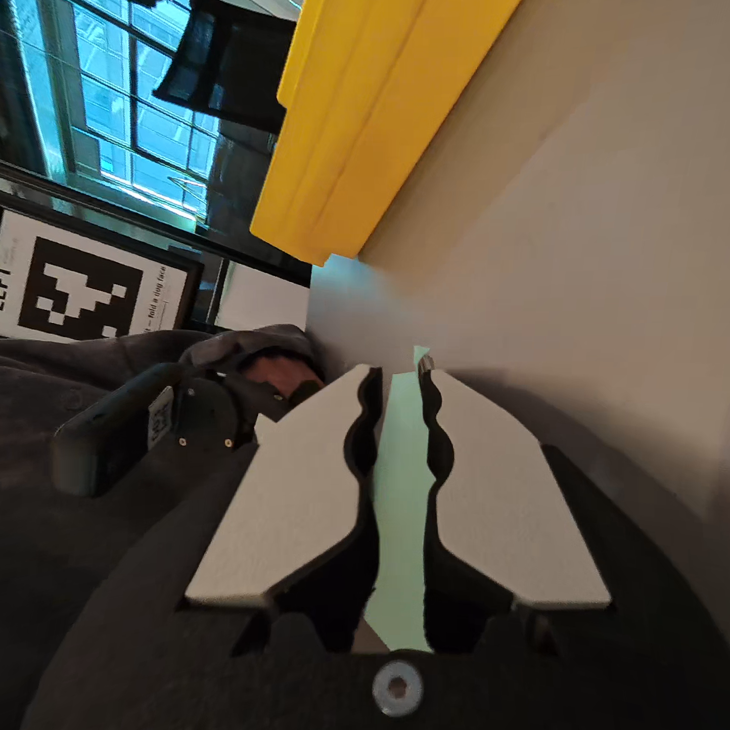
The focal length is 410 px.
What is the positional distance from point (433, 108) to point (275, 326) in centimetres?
28.6

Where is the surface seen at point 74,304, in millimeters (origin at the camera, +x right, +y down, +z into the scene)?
(-489, -94, 769)

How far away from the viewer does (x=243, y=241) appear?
437.3 centimetres

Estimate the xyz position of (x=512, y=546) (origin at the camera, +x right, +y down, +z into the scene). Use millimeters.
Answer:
(26, 32, 66)

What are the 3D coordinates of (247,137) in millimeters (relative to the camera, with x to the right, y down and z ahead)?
(-1063, -2101, 4256)

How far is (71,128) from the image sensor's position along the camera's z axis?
5097 millimetres

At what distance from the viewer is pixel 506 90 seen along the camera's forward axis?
0.246 meters

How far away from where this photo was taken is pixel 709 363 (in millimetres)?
104

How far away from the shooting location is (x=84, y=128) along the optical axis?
5155 millimetres

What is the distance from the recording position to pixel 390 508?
0.241m

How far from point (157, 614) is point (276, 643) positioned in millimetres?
19

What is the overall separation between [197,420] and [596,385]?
9.97 inches

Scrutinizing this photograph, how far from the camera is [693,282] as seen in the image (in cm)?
11.5

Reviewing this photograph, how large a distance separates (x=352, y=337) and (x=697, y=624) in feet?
1.132

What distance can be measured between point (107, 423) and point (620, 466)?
0.245m

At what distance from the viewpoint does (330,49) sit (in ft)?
0.903

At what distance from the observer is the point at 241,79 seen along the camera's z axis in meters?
1.212

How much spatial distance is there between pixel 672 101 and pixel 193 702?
205 mm
